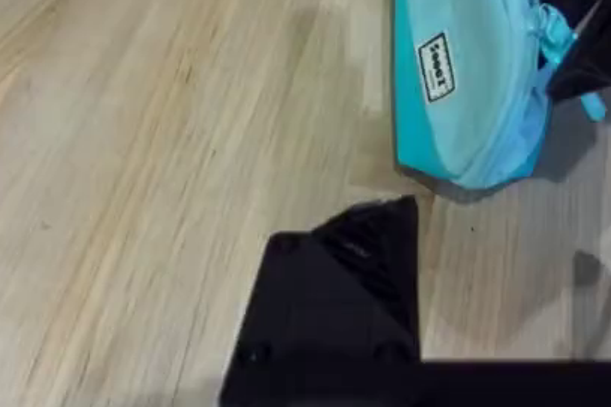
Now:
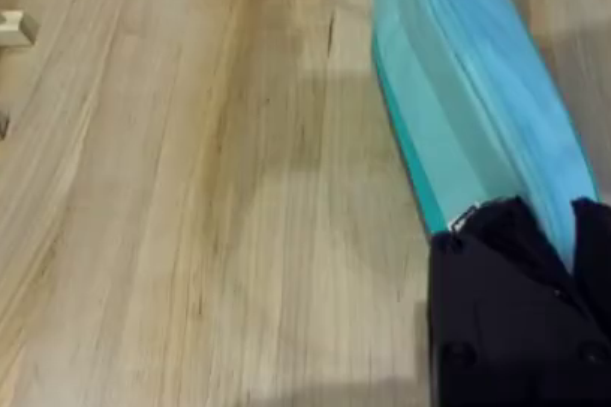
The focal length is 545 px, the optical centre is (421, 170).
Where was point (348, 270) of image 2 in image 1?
[326, 80]
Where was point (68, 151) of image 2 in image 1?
out of view
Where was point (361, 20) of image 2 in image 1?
out of view
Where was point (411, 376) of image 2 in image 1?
[359, 174]
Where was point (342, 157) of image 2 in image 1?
out of view
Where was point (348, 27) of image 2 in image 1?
out of view
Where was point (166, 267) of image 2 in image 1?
[166, 35]
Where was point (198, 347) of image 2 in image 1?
[178, 105]
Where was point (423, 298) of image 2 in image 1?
[385, 119]
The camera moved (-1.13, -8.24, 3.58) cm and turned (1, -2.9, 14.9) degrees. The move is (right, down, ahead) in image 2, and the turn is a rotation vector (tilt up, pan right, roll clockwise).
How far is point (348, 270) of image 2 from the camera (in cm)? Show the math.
Same point in image 1: (326, 80)
Lens distortion: small
Corrected for the turn = (326, 80) rotated by (-1, 2.9, -14.9) degrees = (336, 114)
Shift in y = 114 - 270 = -156 px
Pixels from centre = 114 - 170 = -56 px
Depth = (focal length * move down - pixels from centre * move ahead) / shift = (545 * (-8.24) - (-56) * 3.58) / (-156) = (-4490.8 - (-200.48)) / (-156) = -4290.32 / (-156) = 27.5 cm
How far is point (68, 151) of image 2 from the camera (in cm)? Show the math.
Same point in image 1: out of view, so can't triangulate
Estimated depth: about 31.0 cm
